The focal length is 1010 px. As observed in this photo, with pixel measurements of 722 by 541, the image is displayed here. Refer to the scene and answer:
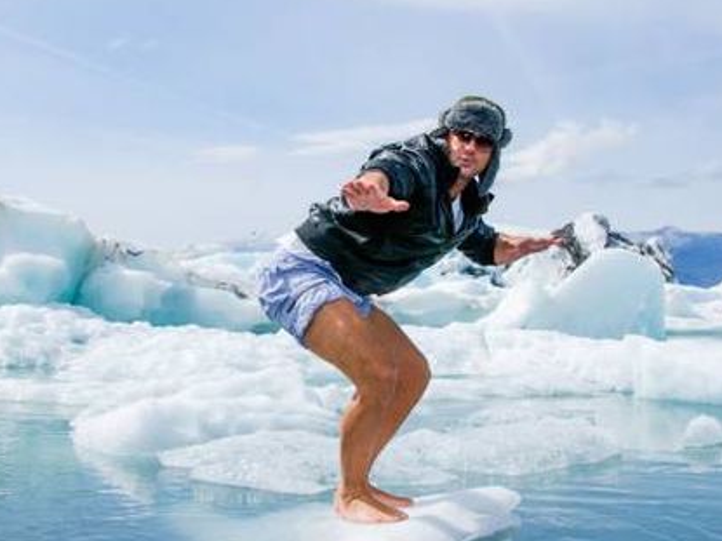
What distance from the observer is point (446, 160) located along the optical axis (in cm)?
318

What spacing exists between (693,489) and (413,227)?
222 cm

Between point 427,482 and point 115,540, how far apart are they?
1.69 m

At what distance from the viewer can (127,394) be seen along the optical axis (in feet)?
27.7

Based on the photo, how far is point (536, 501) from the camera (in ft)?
13.7

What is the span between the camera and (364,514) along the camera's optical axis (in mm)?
3459

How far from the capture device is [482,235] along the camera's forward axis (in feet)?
12.3

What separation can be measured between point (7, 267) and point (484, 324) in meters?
8.53

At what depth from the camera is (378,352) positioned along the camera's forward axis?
3284 millimetres

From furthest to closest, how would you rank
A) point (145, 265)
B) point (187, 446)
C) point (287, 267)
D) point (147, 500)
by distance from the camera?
point (145, 265)
point (187, 446)
point (147, 500)
point (287, 267)

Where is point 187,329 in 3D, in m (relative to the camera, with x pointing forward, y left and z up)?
(14.22, 2.45, -0.83)

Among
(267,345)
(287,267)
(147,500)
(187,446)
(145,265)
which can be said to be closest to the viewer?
(287,267)

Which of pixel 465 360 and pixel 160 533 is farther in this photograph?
pixel 465 360

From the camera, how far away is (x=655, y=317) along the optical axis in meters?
17.4

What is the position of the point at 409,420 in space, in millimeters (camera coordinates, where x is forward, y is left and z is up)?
(7560, -366, -1121)

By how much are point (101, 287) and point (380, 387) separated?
17247mm

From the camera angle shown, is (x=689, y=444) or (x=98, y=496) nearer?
(x=98, y=496)

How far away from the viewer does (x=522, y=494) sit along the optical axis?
4328 millimetres

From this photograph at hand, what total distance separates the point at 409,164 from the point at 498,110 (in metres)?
0.43

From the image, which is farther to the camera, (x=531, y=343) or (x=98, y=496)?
(x=531, y=343)

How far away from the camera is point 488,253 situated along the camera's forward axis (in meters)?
3.80

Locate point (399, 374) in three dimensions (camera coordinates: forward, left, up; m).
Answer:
(3.43, -0.13, -0.36)

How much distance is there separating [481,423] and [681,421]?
5.39 ft
